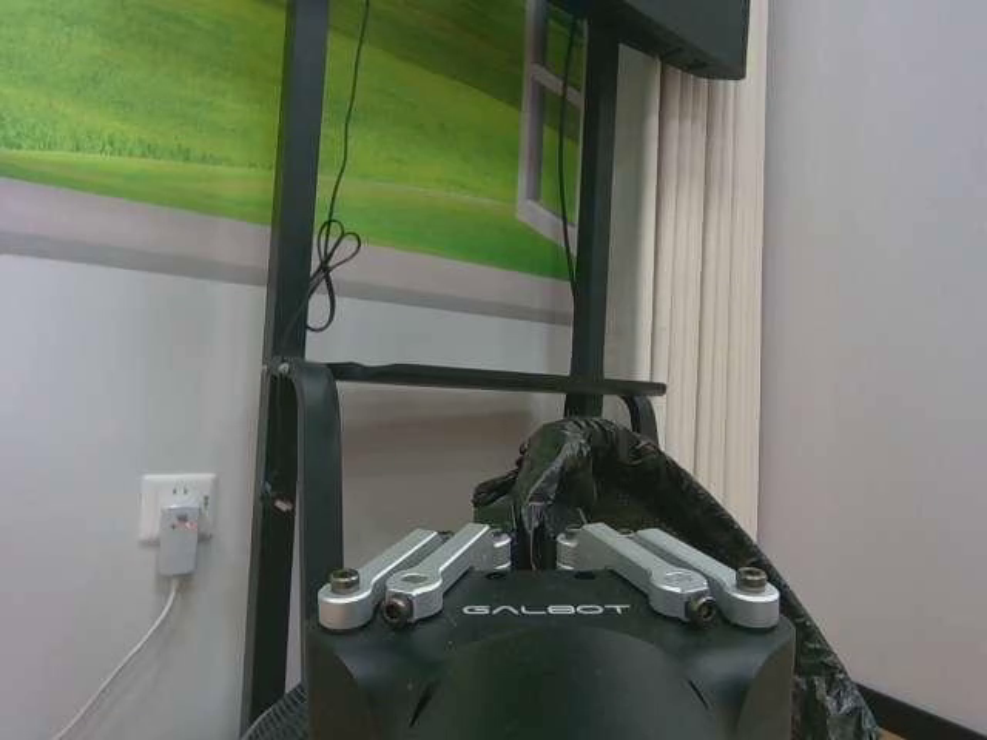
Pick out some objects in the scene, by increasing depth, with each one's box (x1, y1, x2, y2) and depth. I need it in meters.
- black metal stand: [242, 0, 665, 728], 0.623 m
- white plug adapter: [157, 506, 200, 577], 0.754 m
- white wall socket: [139, 473, 217, 544], 0.764 m
- beige curtain: [608, 0, 768, 533], 1.129 m

